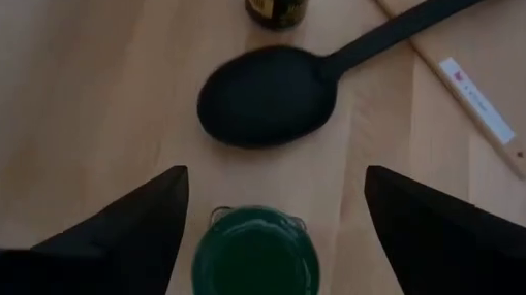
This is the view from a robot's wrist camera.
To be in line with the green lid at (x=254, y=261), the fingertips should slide 0.008 meters left.
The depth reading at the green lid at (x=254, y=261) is 0.112 meters.
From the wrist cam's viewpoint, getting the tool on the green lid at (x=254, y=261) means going down.
